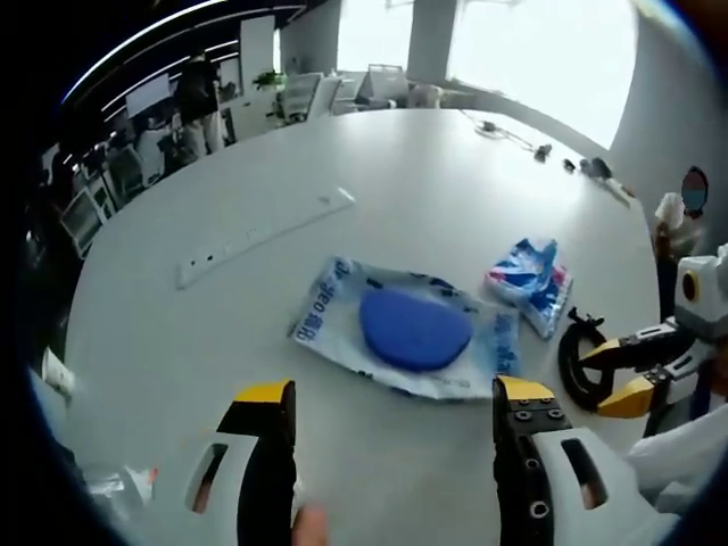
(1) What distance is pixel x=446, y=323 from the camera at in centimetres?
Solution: Around 22.6 cm
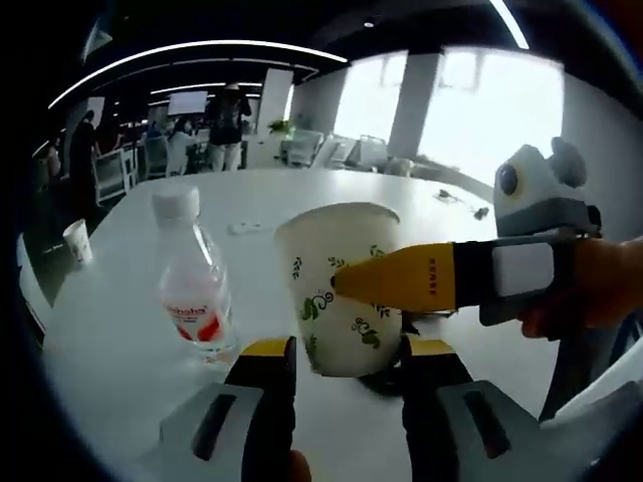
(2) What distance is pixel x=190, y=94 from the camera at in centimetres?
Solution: Around 180.6 cm
